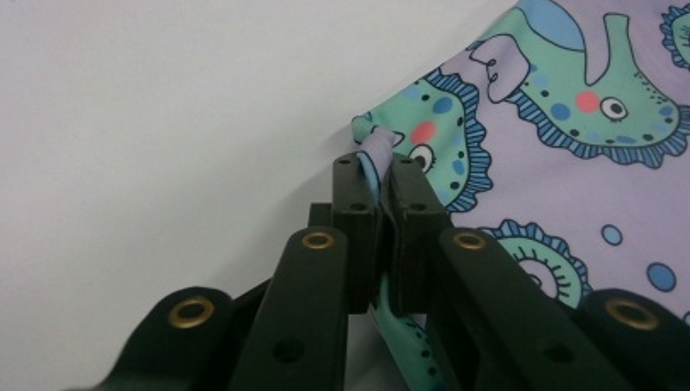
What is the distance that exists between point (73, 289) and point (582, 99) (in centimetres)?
15.8

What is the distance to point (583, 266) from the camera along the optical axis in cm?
9.2

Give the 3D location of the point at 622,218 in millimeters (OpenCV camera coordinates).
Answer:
(75, 6, 98)

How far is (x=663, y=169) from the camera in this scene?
0.342 feet

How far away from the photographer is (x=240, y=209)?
11.0cm

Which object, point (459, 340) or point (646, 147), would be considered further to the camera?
point (646, 147)

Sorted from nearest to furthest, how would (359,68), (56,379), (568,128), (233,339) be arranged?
(233,339) → (56,379) → (568,128) → (359,68)

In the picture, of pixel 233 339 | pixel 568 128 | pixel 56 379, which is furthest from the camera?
pixel 568 128

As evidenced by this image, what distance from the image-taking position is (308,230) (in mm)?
78

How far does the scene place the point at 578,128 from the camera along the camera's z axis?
0.110 m

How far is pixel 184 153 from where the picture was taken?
0.116 meters

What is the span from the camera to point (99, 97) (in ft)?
0.398

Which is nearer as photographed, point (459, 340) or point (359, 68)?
point (459, 340)

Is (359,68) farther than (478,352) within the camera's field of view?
Yes

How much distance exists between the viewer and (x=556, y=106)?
113 mm

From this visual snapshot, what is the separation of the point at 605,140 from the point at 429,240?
0.234 ft

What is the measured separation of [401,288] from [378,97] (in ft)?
0.241

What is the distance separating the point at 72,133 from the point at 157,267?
0.054 meters

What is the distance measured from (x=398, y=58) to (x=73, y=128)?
0.368 feet

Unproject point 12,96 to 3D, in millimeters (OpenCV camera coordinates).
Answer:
(-108, -32, 119)

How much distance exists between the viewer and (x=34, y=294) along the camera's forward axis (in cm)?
9.6

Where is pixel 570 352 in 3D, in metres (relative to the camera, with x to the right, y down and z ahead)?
(0.031, 0.022, 0.050)
